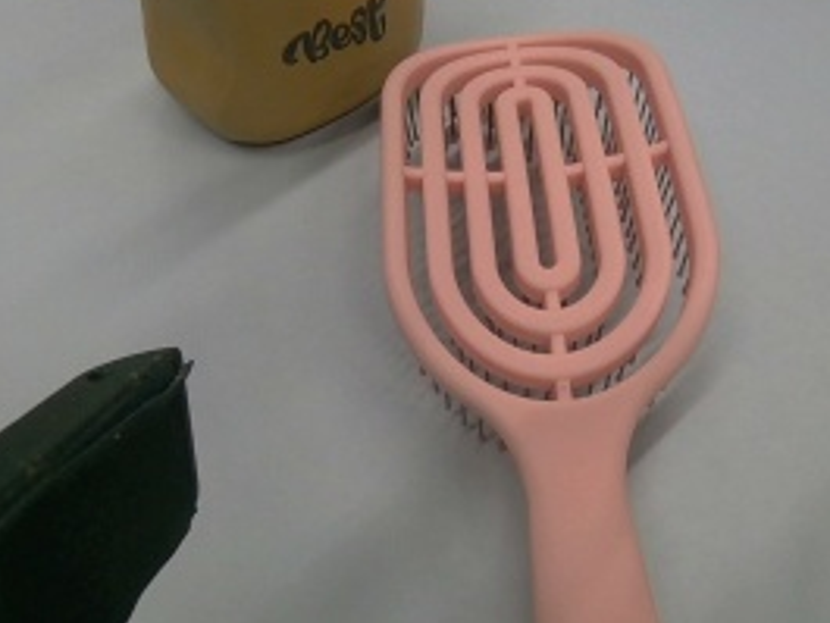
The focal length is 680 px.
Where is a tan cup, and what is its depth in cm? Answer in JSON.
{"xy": [283, 29], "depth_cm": 17.5}
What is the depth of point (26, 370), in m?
0.173
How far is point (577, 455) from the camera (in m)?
0.137
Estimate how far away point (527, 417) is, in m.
0.140
